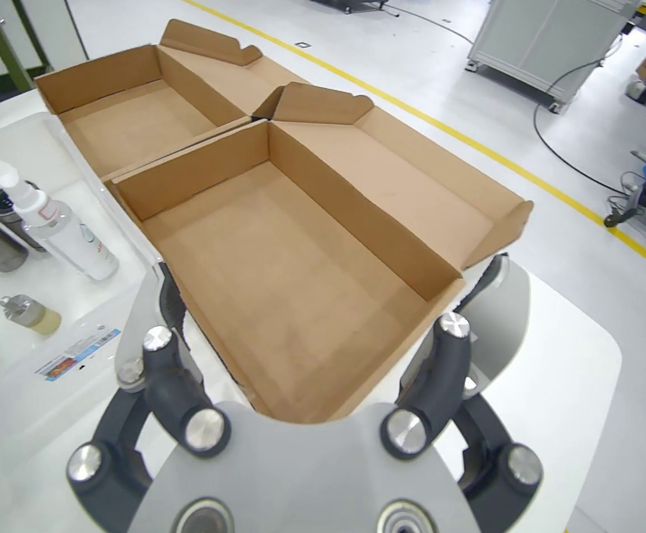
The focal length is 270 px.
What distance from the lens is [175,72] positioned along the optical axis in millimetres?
448

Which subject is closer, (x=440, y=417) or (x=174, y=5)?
(x=440, y=417)

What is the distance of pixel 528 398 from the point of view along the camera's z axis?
0.960 ft

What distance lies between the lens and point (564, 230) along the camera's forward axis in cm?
132.8

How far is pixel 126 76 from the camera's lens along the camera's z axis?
456 mm

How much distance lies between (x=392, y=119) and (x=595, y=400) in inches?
20.16

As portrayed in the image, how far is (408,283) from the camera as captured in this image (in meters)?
0.333

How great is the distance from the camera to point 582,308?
1.089m

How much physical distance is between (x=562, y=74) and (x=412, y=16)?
2.413m

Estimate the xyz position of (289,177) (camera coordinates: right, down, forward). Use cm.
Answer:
(-5.4, -13.5, 40.1)

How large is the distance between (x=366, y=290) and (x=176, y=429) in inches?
10.84

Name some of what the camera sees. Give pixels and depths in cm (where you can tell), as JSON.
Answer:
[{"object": "tray", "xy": [0, 364]}, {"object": "bottle", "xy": [57, 230], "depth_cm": 22.1}]

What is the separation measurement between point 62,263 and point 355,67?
2430 millimetres

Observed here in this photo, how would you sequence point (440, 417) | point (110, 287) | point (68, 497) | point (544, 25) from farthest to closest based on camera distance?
1. point (544, 25)
2. point (110, 287)
3. point (68, 497)
4. point (440, 417)

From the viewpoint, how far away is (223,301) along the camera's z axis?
0.298 m

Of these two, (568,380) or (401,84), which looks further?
(401,84)

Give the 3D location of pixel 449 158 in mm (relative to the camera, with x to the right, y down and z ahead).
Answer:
(218, -188, 452)

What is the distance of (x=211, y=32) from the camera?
0.506m
